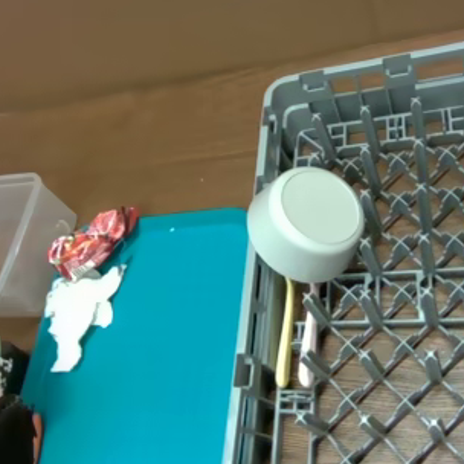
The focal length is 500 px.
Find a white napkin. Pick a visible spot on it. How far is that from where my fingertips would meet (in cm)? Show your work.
Where the fingertips would meet: at (260, 424), depth ≈ 9.5 cm
White napkin: at (78, 306), depth ≈ 63.7 cm
Forward = object depth - fingertip depth = 63.7 - 9.5 = 54.2 cm
Right of the fingertips ≈ -23.5 cm
Down from the fingertips ≈ 4.7 cm
Straight-line distance = √(forward² + right² + down²) = √(54.2² + (-23.5)² + 4.7²) = 59.3 cm
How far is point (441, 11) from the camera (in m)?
0.619
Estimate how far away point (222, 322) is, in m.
0.570
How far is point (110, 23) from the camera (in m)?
0.691
